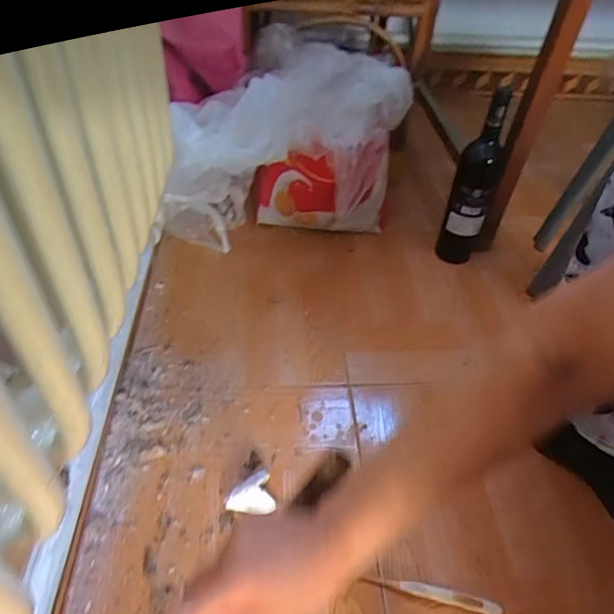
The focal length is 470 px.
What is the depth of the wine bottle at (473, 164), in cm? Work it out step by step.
Edge pixels: (501, 86), (453, 264)
Physical size: about 33.8 cm
Size in the image = sqrt((501 - 453)^2 + (264 - 86)^2) = 184 px
Depth = focal length * physical size / size in the image = 470 * 33.8 / 184 = 86.3 cm
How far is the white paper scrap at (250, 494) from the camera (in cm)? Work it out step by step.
Edge pixels: (224, 502), (276, 502)
Physical size: about 6.3 cm
Size in the image = 276 - 224 = 52 px
Depth = focal length * physical size / size in the image = 470 * 6.3 / 52 = 56.9 cm
